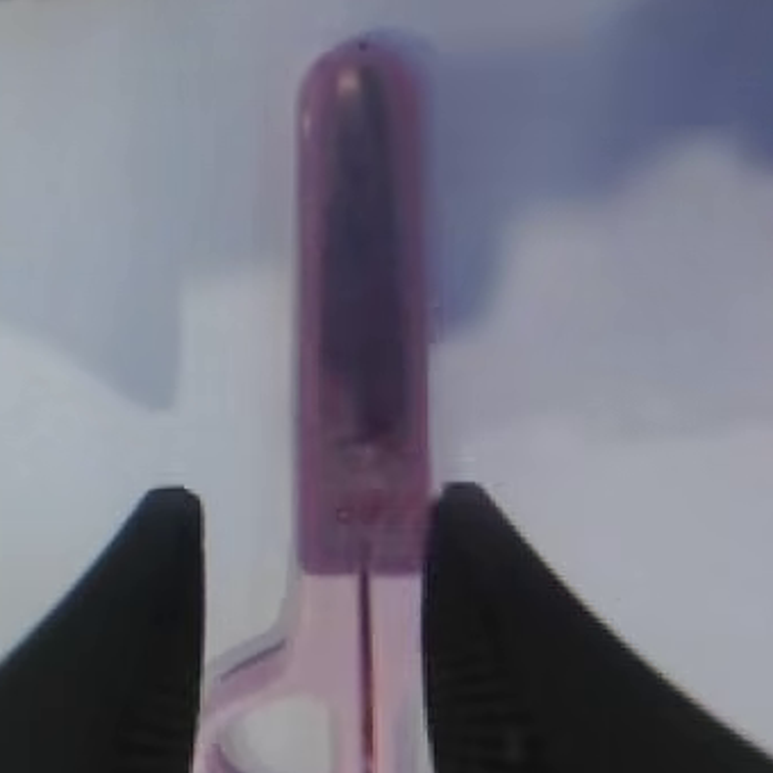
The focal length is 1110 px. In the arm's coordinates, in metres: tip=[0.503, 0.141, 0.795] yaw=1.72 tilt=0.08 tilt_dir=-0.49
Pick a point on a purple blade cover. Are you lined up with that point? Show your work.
Purple blade cover: pixel (362, 399)
Where the gripper would land: (323, 424)
Gap right in the image ≈ 0.006 m
Gap up in the image ≈ 0.004 m
Image right, in the arm's axes = (cos(yaw), sin(yaw)) = (cos(1.72), sin(1.72)) = (-0.149, 0.989)
Image up, in the arm's axes = (-sin(yaw), cos(yaw)) = (-0.989, -0.149)
Move = gap right · image right + gap up · image up = 0.006 · (-0.149, 0.989) + 0.004 · (-0.989, -0.149) = (-0.005, 0.005) m
New position = tip + move = (0.503, 0.141) + (-0.005, 0.005) = (0.498, 0.146) m
Length of the move = √((-0.005)² + 0.005²) = 0.007 m
Lined up (within 0.02 m)? 0.007 < 0.02, so yes
